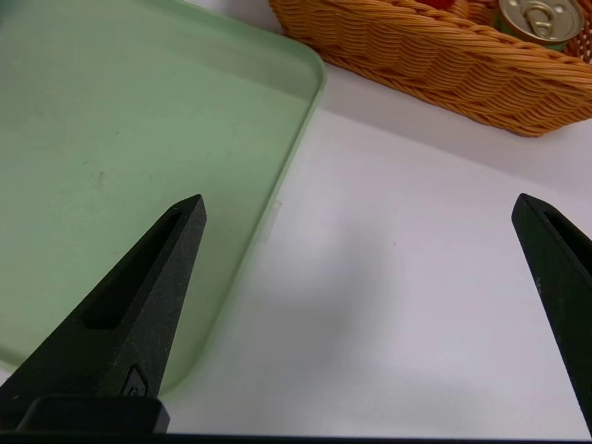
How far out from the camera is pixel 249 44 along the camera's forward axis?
1.038 feet

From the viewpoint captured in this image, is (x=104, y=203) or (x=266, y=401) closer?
(x=266, y=401)

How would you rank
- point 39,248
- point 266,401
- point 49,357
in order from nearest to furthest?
point 49,357
point 266,401
point 39,248

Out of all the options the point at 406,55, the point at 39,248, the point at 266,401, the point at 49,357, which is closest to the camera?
the point at 49,357

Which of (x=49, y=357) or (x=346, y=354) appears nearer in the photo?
(x=49, y=357)

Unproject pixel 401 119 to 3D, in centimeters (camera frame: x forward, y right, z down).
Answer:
(30.1, 8.1, -7.8)

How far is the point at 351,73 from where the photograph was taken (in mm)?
317

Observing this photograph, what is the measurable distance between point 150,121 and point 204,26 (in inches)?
3.88

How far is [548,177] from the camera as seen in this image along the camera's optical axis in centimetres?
29.0

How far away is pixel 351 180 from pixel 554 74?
135mm

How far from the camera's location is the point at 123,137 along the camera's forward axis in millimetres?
273

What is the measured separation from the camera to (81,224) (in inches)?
9.64

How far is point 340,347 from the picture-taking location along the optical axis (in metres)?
0.23

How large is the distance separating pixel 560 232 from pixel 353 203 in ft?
0.58

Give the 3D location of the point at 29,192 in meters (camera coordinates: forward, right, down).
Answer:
(0.251, -0.160, -0.018)

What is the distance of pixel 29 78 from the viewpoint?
28.7 centimetres

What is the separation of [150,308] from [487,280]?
22.9cm

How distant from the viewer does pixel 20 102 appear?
278mm

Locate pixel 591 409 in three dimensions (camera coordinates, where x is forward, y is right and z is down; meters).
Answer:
(0.075, 0.059, 0.037)

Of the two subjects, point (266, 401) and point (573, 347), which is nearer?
point (573, 347)

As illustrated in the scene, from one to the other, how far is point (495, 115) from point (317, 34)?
146mm

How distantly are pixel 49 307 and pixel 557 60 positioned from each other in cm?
31.3

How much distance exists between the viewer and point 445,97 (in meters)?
0.30
